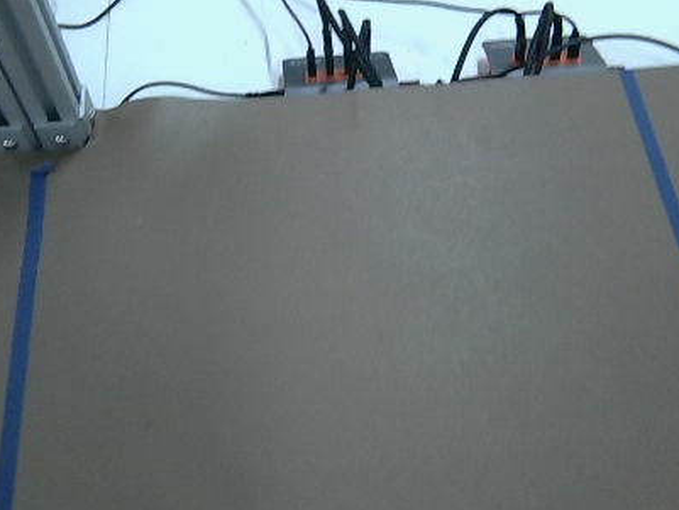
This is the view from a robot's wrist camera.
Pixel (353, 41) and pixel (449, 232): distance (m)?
Around 0.184 m, point to point.
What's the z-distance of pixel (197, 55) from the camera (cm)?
69.0 cm or so.
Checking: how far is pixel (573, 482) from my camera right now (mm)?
It's 421 mm away.
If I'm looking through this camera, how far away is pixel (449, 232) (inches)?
I'd say 19.2 in.
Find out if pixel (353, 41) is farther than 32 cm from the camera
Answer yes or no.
yes
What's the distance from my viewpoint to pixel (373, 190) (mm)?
Approximately 501 mm.
